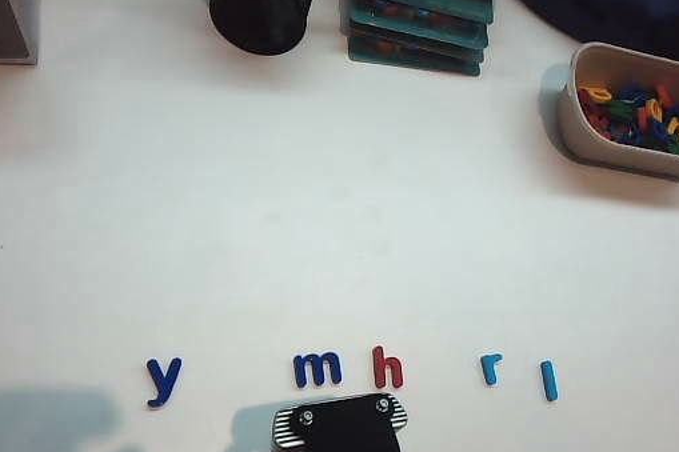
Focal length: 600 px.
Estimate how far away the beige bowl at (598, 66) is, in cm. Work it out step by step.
True size: about 11.4 cm
Opposite edges: (641, 169), (668, 59)
Size in pixels = sqrt((668 - 641)^2 + (169 - 59)^2) = 113 px
Distance = focal length * true size / size in pixels = 600 * 11.4 / 113 = 60.5 cm
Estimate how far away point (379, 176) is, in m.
0.515
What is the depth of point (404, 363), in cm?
46.5
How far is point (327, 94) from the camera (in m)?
0.529
